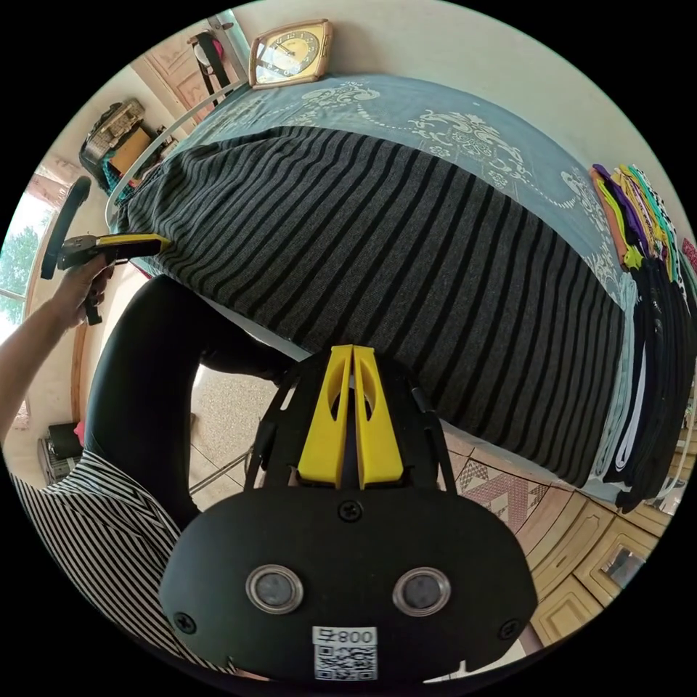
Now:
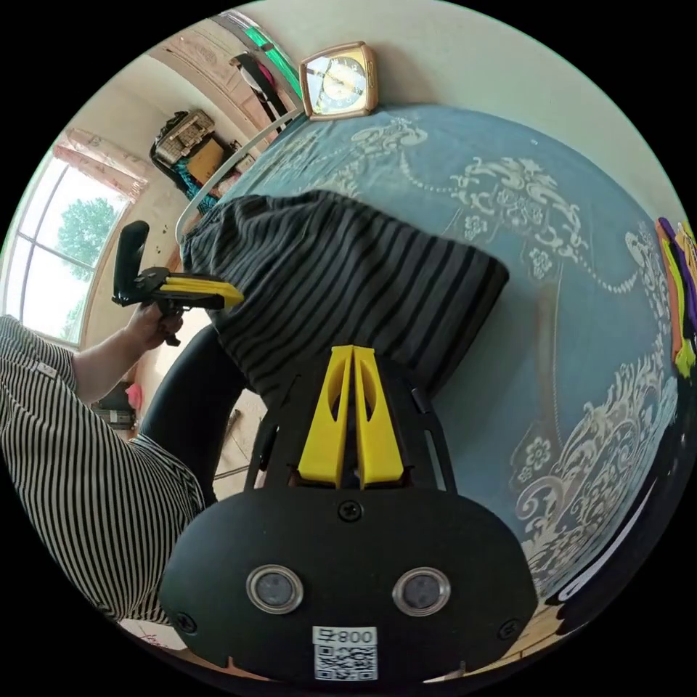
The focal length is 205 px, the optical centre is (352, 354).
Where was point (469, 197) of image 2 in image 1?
[428, 134]
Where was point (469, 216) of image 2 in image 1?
[432, 146]
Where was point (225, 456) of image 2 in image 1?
[191, 467]
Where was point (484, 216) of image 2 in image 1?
[445, 147]
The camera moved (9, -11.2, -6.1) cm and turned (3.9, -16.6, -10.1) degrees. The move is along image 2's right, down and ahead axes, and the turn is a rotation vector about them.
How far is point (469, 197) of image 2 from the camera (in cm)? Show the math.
In image 1: (428, 134)
Lens distortion: too large to triangulate
Estimated depth: about 28.2 cm
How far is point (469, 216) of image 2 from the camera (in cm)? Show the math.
In image 1: (432, 146)
Lens distortion: too large to triangulate
Estimated depth: about 27.7 cm
